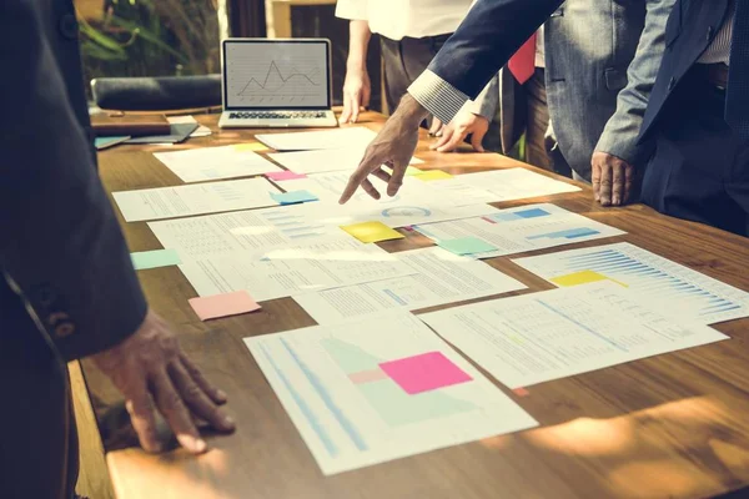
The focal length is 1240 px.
Depth of the pink sticky note at column 425, row 372 from the viewer in meters? Approximately 1.23 meters
For my depth test, please say which of the spot at column 292, row 256 and the spot at column 252, row 368 is the farther object. The spot at column 292, row 256
Would you say the white paper document at column 564, row 332 or the spot at column 657, row 165 is farther from the camera? The spot at column 657, row 165
Kindly provide the distance between the white paper document at column 564, row 332 and the spot at column 252, row 368. In meters, please. Approximately 0.33 meters
What's the range from the camera to the spot at column 172, row 302 in meters? Approximately 1.37 meters
Can you estimate how far the spot at column 172, row 302 is from the pink sticky note at column 425, row 372 in meters? Approximately 0.31 meters
